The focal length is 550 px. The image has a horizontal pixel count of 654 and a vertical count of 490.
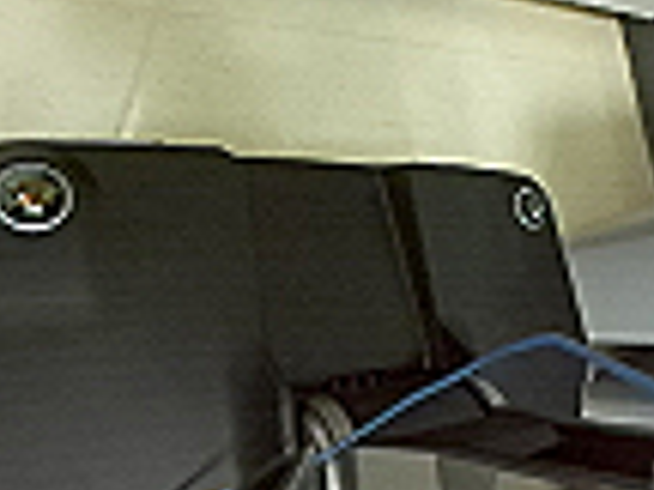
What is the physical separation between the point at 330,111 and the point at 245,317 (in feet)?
1.752

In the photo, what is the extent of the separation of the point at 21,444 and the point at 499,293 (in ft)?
1.556

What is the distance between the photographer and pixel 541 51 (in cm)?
119.0

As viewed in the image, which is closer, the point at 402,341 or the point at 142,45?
the point at 402,341

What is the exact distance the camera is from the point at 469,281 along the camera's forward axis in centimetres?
61.2

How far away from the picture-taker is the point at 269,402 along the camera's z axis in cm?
47.2

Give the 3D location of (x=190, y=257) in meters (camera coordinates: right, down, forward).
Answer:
(-0.116, 0.010, 0.493)

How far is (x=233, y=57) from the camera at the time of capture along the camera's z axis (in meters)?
0.874

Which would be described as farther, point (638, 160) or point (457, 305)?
point (638, 160)

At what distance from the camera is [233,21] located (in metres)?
0.884

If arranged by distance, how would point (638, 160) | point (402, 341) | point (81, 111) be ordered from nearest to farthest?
1. point (402, 341)
2. point (81, 111)
3. point (638, 160)

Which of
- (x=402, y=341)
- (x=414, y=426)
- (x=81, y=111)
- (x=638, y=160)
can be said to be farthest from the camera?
(x=638, y=160)

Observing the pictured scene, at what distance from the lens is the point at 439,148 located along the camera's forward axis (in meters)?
1.019

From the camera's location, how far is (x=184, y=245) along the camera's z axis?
1.619 ft

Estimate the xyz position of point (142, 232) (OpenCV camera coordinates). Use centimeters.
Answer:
(-15.4, -1.0, 48.5)

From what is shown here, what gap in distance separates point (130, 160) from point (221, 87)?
39.7 centimetres

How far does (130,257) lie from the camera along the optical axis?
477mm

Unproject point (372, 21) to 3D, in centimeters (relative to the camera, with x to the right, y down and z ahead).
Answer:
(8.4, -41.0, 99.9)

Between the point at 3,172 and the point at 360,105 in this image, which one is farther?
the point at 360,105

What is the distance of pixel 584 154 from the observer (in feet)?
3.918

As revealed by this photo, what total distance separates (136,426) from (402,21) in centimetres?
86.1

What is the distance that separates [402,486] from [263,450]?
145 mm

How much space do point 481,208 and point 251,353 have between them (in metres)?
0.334
